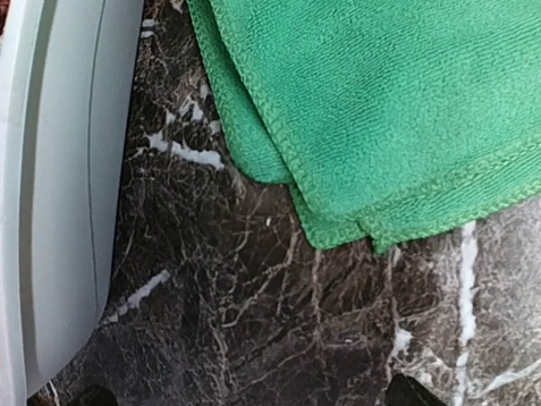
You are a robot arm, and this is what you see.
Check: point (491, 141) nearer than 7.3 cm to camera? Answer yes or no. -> no
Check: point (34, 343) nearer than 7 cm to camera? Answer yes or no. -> no
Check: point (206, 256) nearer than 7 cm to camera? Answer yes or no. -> no
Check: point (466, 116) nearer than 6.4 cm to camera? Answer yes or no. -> no
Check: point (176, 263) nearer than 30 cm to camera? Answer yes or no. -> yes
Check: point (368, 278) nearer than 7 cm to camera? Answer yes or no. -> no
